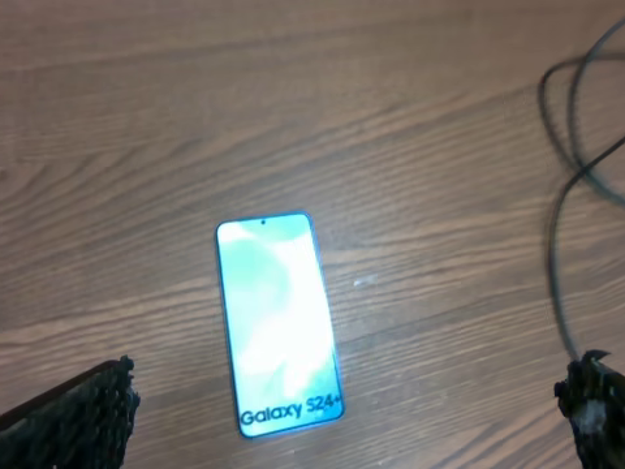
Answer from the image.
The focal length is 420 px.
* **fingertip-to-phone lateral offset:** 4 centimetres left.
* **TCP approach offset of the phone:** 18 centimetres.
